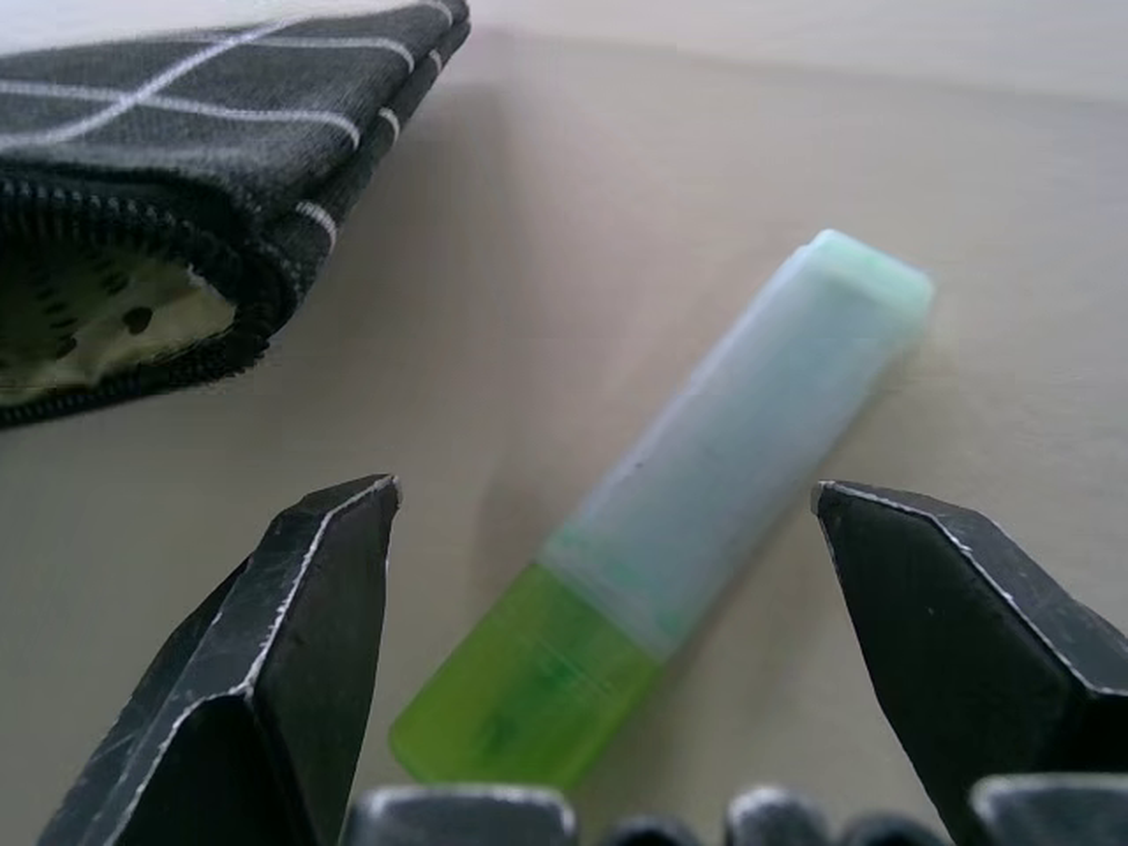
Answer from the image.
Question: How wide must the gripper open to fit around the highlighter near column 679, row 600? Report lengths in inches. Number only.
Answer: 1.0

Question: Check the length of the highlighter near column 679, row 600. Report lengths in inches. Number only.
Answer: 4.3

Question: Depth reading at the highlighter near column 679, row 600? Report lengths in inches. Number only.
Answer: 4.1

